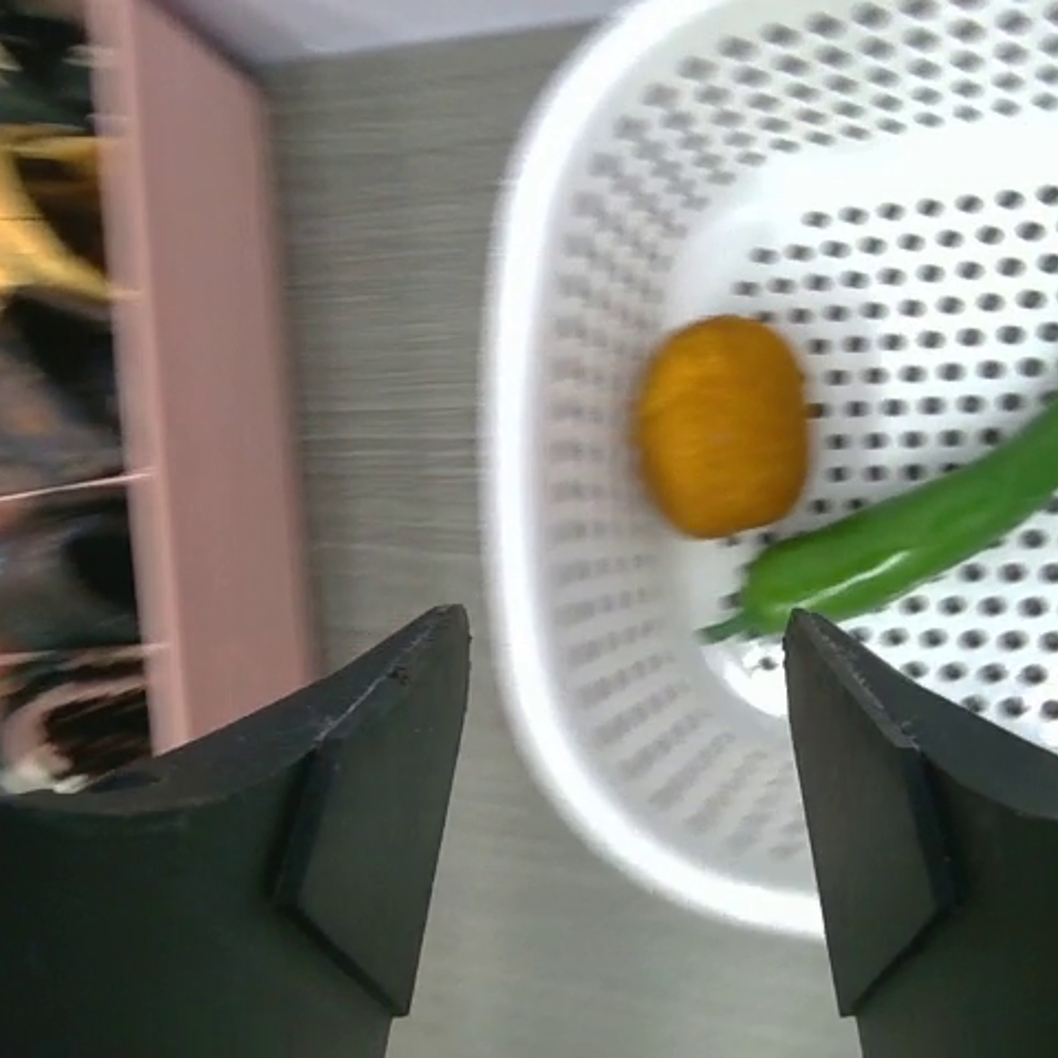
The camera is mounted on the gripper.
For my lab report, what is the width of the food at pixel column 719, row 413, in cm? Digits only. 5.2
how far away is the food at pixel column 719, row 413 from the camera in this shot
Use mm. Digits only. 255
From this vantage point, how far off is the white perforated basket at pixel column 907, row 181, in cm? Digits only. 28.1
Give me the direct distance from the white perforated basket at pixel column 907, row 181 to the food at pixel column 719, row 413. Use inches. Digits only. 4.2
